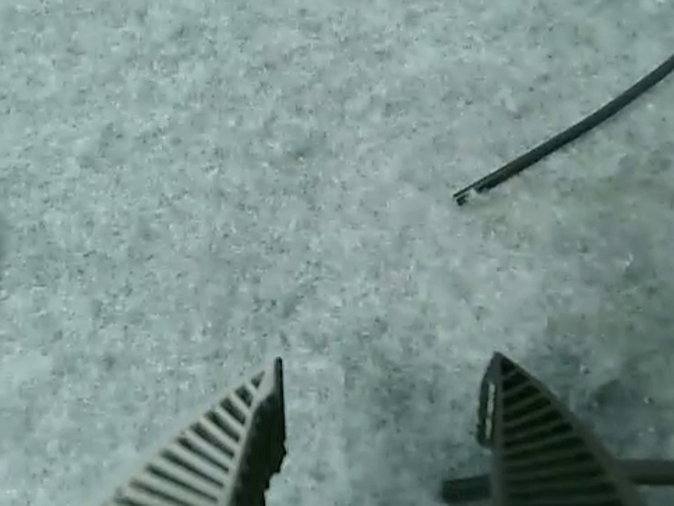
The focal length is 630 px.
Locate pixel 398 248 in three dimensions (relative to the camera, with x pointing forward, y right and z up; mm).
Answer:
(189, 19, 1)

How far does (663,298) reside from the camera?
0.554 ft

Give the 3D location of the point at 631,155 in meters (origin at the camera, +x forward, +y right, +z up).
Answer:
(0.188, 0.088, 0.029)

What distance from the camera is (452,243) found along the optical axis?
187 millimetres

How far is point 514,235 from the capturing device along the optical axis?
184 mm

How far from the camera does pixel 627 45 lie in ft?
0.674

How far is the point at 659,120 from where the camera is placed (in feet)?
0.629

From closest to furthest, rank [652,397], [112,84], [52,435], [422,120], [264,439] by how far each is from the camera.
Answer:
[264,439] → [652,397] → [52,435] → [422,120] → [112,84]

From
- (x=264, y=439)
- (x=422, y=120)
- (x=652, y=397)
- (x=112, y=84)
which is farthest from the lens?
(x=112, y=84)

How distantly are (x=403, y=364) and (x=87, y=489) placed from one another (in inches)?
3.71

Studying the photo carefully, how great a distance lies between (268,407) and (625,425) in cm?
9.8

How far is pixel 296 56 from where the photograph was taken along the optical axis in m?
0.227

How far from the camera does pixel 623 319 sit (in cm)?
16.8

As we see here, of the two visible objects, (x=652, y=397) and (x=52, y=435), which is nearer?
(x=652, y=397)

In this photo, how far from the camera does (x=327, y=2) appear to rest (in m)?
0.236

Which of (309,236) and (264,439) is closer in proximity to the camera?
(264,439)

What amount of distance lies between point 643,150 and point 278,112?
11.7 centimetres

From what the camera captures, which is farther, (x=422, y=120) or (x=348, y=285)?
(x=422, y=120)

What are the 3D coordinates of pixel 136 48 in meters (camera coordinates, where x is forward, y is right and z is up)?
(0.244, -0.076, 0.078)

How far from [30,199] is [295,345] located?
11.2 cm

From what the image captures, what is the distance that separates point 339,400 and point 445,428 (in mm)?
30

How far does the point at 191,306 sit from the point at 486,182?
0.098 m

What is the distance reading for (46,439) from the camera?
0.601 ft
